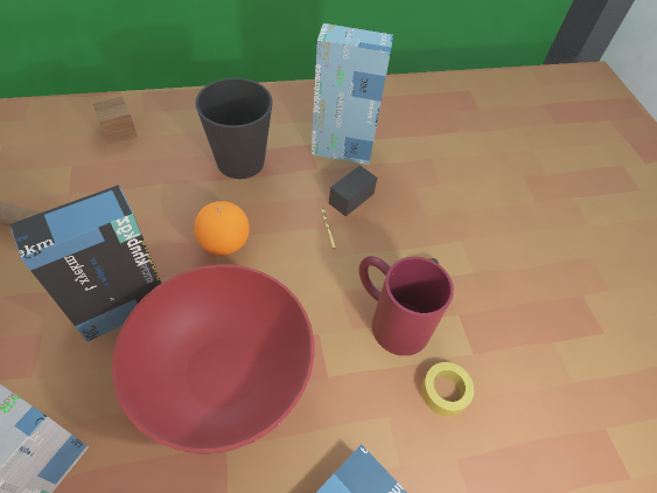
Distance from camera: which is greater, the bowl at <212, 359> or the cup at <236, 108>?
Answer: cup
What's the camera's distance to the surface at <423, 317>, in cm? Digits only.
Answer: 44.9
I want to know how far the box at <89, 259> is from the camera. [cm] Digits only.
Answer: 42.2
Which one is more distant from the lens: the surface at <251, 258> or the surface at <107, 410>?
Answer: surface at <251, 258>
Along the viewing direction, how far away is the surface at <55, 487>, in cm? Digits only.
Answer: 42.9
Estimate the true distance between the box at <89, 259> and the surface at <654, 463>. [cm] Digits only.
Answer: 56.1
How much is the distance from the cup at <236, 108> to the bowl at <212, 359>, in cm? Digits only.
Answer: 32.7
